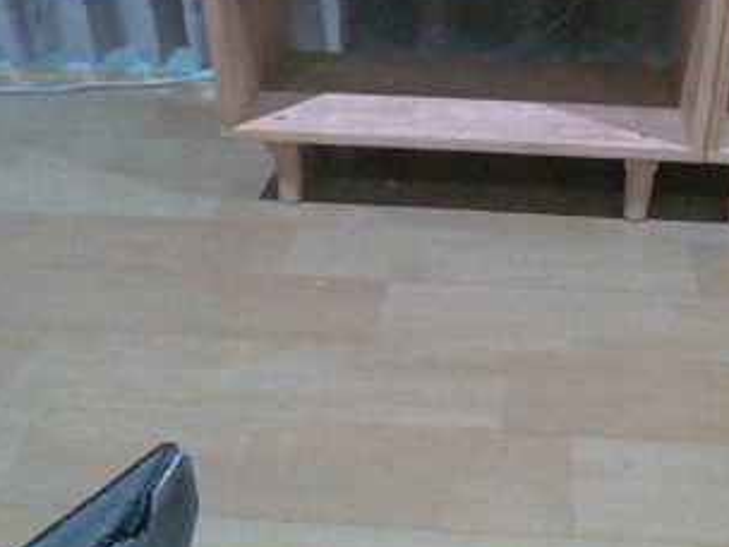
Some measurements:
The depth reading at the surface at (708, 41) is 110.3 cm.
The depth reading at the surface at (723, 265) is 109.4 cm.
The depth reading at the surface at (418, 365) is 95.2 cm.
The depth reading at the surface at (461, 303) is 104.4 cm.
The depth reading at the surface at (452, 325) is 100.9 cm.
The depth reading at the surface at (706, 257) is 110.6 cm.
